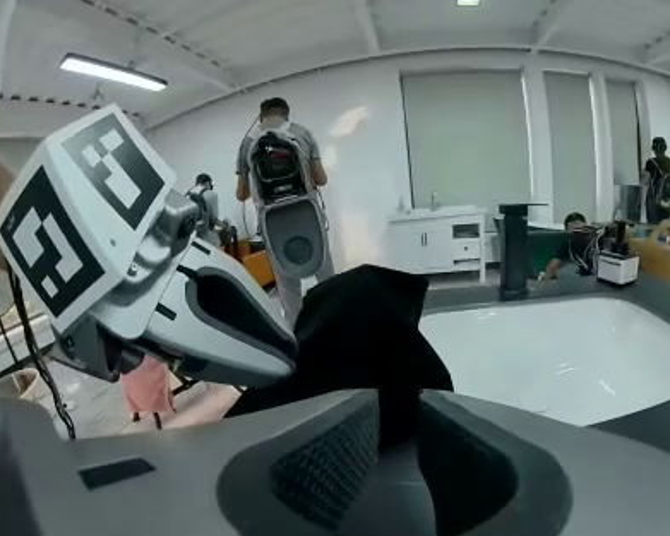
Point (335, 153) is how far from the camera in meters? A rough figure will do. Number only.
3.1
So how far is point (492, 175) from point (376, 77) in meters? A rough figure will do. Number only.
1.8
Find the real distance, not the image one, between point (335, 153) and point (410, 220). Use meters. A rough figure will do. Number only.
1.3
